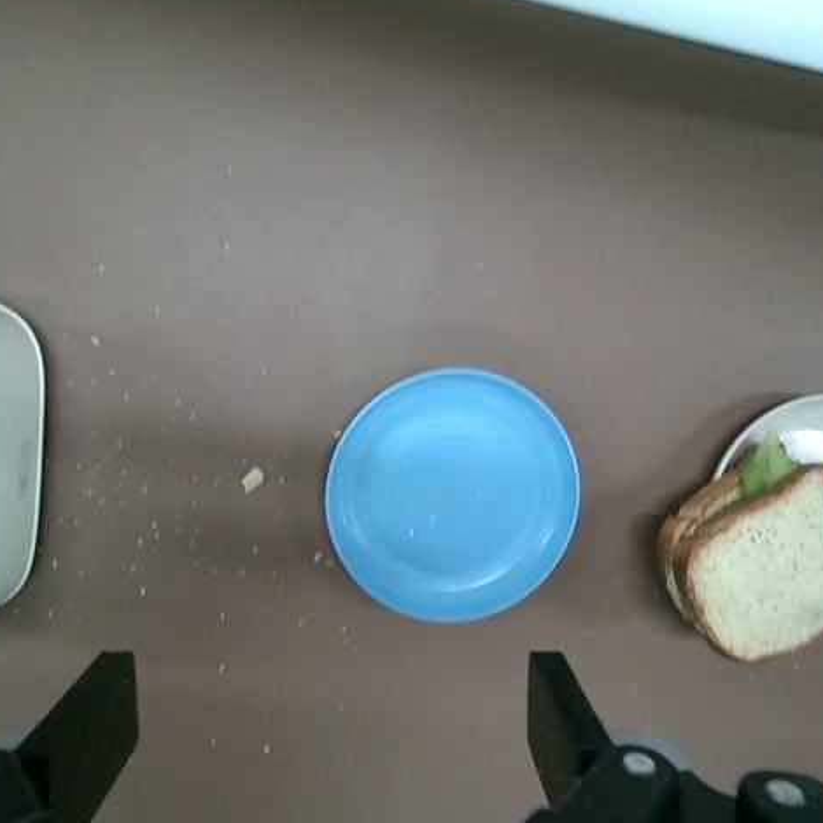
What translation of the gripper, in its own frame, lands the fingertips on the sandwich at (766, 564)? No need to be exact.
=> 0.29 meters right; 0.08 meters down; 0.32 meters forward
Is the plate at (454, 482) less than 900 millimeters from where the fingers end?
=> yes
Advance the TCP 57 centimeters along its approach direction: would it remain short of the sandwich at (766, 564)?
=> no
